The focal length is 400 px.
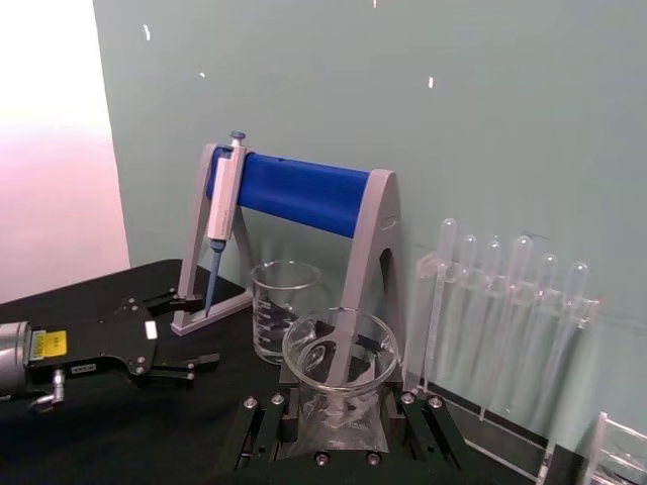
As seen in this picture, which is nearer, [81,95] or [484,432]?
[484,432]

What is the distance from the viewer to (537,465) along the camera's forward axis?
386mm

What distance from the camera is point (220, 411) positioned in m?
0.438

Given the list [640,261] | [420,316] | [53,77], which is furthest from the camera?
[53,77]

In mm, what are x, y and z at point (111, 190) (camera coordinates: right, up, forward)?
(-506, 126, 955)

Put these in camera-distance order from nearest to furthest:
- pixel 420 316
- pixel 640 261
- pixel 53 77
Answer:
pixel 640 261 → pixel 420 316 → pixel 53 77

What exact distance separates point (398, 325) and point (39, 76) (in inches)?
33.29

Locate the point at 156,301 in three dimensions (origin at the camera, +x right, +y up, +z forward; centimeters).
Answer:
(-16.4, -5.9, 39.4)

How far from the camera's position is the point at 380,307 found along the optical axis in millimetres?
534

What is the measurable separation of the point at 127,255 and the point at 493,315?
921 mm

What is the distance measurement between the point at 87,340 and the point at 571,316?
0.406 metres

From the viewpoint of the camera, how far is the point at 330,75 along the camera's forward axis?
1.639 ft

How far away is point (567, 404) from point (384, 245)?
249 mm

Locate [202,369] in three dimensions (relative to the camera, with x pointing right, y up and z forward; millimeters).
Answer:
(-108, -116, 362)

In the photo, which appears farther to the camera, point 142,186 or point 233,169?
point 142,186

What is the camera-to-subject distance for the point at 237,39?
0.589m

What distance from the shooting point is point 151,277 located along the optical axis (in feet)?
2.438

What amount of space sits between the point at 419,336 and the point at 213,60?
0.525 meters

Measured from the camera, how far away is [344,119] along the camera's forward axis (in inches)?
19.77

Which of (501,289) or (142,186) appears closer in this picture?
(501,289)

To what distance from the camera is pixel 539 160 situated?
368 millimetres

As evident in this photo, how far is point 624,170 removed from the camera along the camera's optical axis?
0.329 meters

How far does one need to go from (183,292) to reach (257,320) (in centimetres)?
11.8
